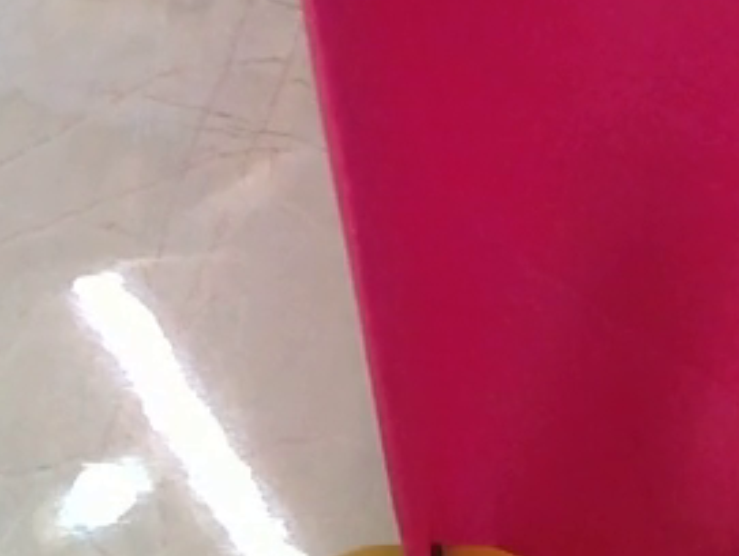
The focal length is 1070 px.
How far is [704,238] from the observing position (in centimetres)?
9.6

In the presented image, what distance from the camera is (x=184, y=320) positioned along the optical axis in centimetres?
11.4

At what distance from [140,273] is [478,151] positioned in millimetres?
40

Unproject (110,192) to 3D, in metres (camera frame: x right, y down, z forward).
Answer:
(-0.028, -0.009, 0.117)

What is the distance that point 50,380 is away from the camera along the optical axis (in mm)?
118

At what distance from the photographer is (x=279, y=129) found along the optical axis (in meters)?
0.11

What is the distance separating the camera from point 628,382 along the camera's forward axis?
9.7cm

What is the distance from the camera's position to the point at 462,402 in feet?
0.32

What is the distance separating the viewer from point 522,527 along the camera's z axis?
0.323ft

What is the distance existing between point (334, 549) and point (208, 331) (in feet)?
0.08

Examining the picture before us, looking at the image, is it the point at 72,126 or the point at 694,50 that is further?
the point at 72,126

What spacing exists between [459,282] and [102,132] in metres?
0.04

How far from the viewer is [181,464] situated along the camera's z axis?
4.49 inches

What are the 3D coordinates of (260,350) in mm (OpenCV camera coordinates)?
(-11, 7, 112)

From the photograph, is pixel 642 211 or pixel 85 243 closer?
pixel 642 211

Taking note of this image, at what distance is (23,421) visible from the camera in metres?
0.12

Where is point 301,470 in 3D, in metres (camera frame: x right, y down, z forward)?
(-0.007, 0.019, 0.110)

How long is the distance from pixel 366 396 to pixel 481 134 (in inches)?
1.14

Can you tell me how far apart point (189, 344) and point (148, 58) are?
0.102ft
